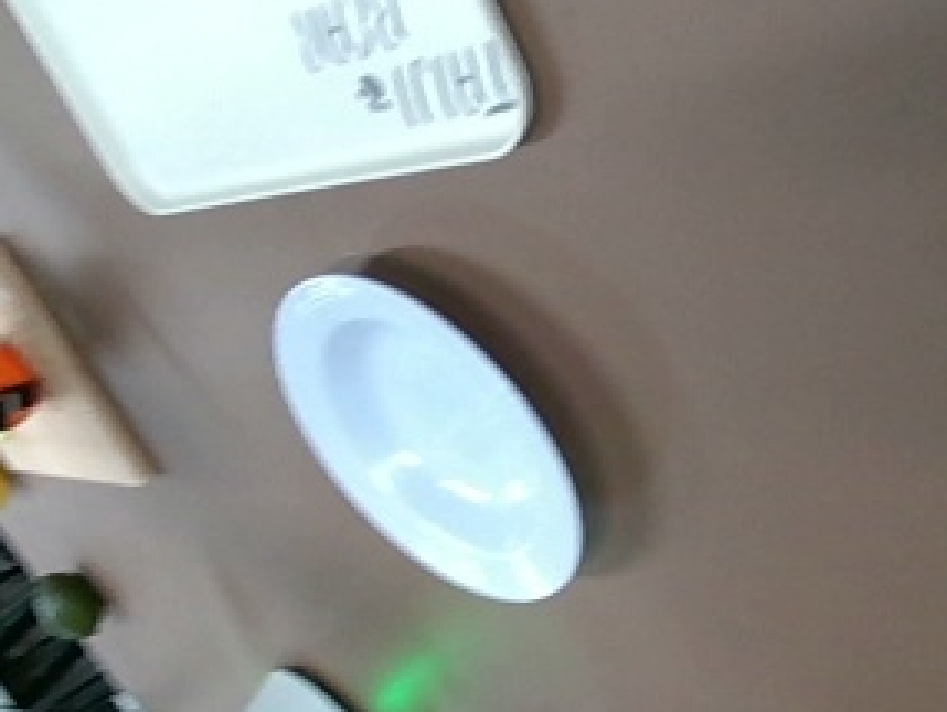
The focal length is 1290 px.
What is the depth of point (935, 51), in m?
0.41
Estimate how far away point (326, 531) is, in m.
0.96
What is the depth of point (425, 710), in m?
1.05
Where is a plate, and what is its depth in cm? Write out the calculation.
Pixel: (412, 418)
Edge pixels: (286, 296), (567, 577)
Span in pixels = √((567 - 286)² + (577 - 296)²) = 397 px
Physical span ≈ 21.8 cm
Distance = focal length × physical span / span in pixels = 1290 × 21.8 / 397 = 70.8 cm
